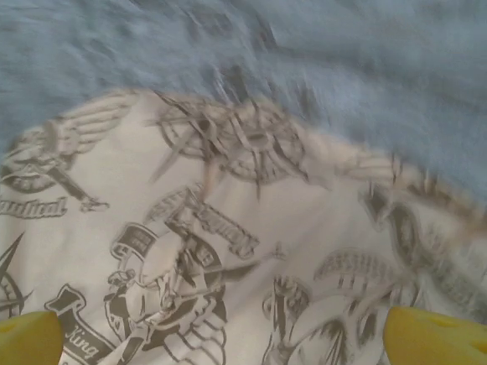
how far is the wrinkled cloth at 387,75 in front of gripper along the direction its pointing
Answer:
22.0 cm.
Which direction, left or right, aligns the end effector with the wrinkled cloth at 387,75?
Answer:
Right.
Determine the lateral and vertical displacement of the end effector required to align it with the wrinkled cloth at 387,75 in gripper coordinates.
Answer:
Right: 14.0 cm / up: 5.2 cm.
